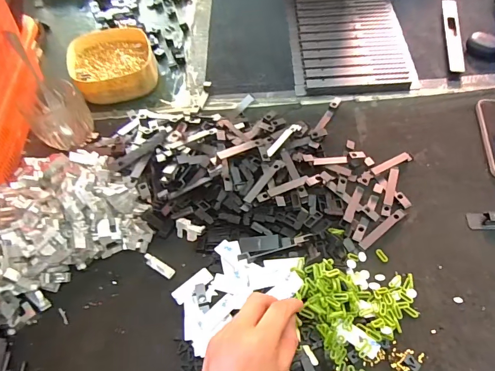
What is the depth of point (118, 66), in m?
0.635
